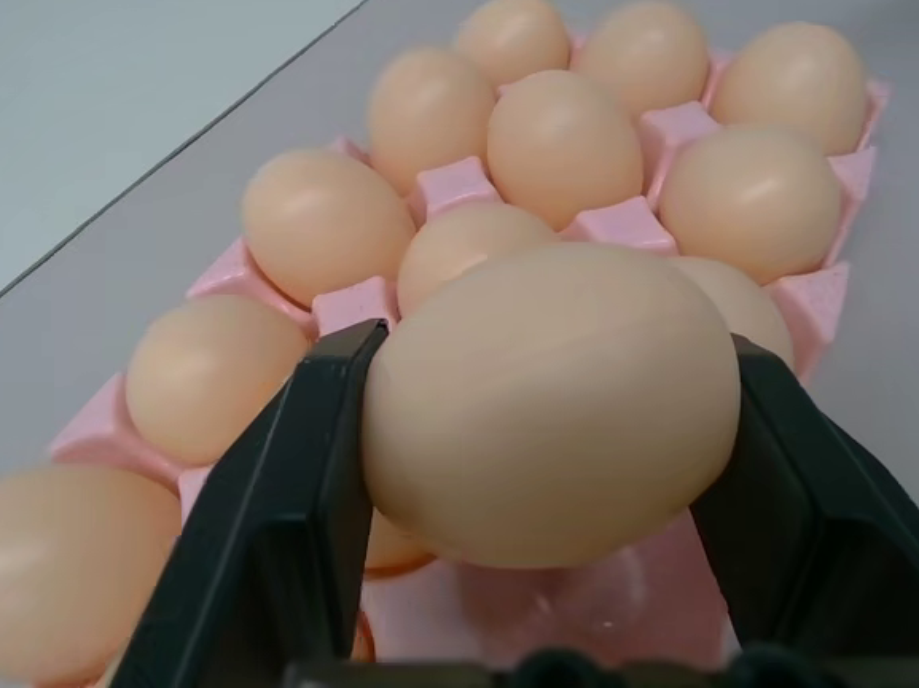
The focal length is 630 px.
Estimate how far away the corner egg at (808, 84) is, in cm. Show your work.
Physical size: about 3.6 cm
Edges: (731, 61), (867, 102)
Apparent size = sqrt((867 - 731)^2 + (102 - 61)^2) = 142 px
Distance from the camera = focal length * physical size / apparent size = 630 * 3.6 / 142 = 16.0 cm
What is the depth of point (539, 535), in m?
0.071
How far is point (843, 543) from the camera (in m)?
0.063
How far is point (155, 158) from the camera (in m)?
0.246
